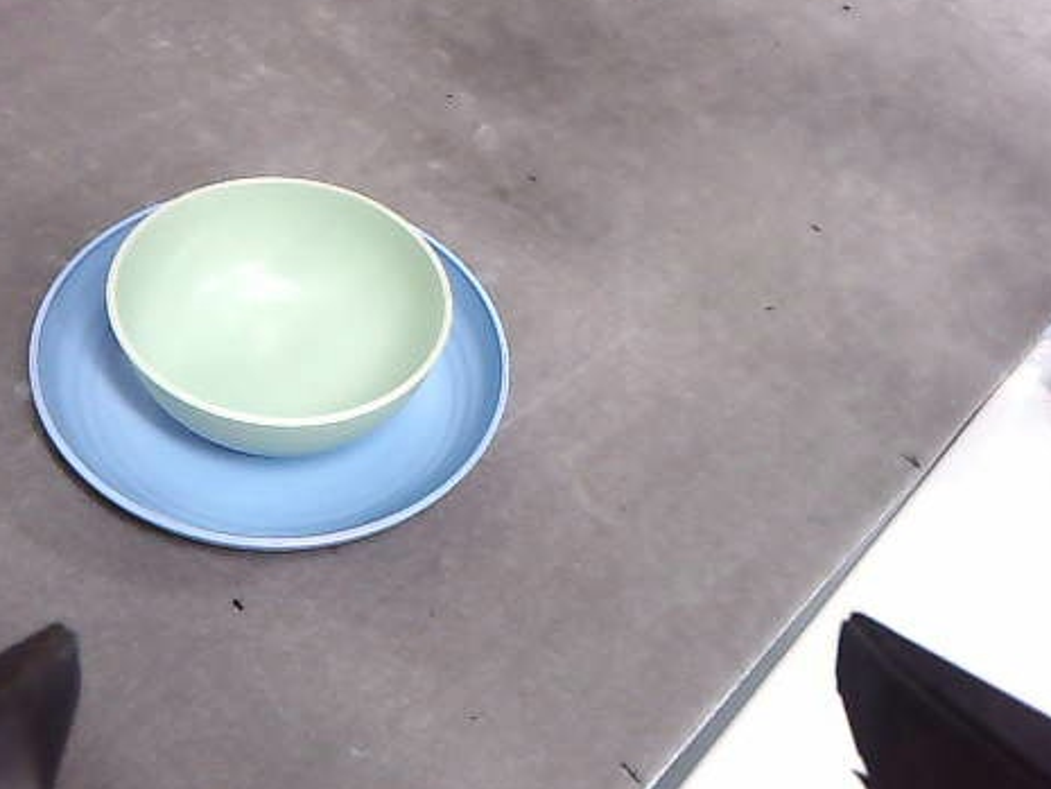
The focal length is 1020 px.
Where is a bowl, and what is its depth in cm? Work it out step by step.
Position in the image: (276, 304)
Opposite edges: (152, 392), (406, 223)
Span in the image = sqrt((406 - 152)^2 + (392 - 223)^2) = 305 px
Physical span ≈ 13.2 cm
Depth = focal length * physical span / span in the image = 1020 * 13.2 / 305 = 44.1 cm
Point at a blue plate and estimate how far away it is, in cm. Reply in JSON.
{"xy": [206, 491], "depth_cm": 41.1}
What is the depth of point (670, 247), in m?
0.55
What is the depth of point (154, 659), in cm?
37.2
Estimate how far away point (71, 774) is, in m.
0.34
